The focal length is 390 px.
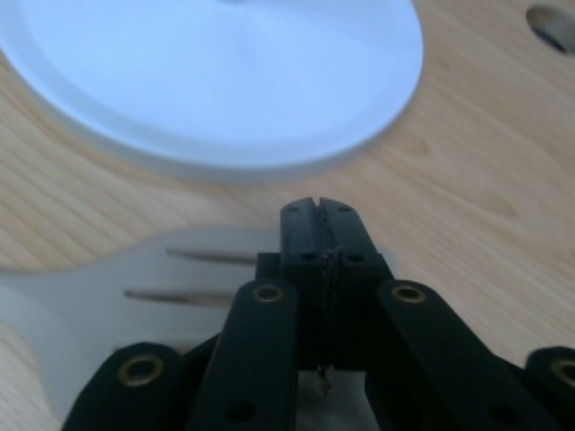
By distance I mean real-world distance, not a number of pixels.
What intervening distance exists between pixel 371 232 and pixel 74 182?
0.388 feet

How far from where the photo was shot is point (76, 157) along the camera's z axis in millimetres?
148

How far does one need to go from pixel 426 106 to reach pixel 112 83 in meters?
0.15

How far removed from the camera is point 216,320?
11.7cm

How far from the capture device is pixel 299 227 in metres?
0.09

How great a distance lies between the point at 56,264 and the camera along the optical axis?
0.13 metres

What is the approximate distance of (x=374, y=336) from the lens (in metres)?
0.07

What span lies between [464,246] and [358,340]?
112mm

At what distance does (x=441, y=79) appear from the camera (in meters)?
0.22

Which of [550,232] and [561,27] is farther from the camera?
[561,27]

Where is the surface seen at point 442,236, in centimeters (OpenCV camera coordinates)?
(6.8, 0.9, 17.2)

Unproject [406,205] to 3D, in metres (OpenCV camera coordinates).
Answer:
(0.053, -0.004, 0.174)

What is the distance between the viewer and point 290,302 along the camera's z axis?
7.1 centimetres

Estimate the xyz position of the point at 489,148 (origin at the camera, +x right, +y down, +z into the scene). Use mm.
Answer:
(104, -35, 203)

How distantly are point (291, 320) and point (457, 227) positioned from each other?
134mm

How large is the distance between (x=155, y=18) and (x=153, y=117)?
2.25 inches

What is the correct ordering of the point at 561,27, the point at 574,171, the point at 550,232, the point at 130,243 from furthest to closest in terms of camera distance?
the point at 561,27
the point at 574,171
the point at 550,232
the point at 130,243

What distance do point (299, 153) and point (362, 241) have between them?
0.265 ft

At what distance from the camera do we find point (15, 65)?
0.481ft

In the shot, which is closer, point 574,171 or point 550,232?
point 550,232

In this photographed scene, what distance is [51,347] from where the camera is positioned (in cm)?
9.6

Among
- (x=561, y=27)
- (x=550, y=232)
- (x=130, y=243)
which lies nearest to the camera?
(x=130, y=243)

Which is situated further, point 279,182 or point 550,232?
point 550,232
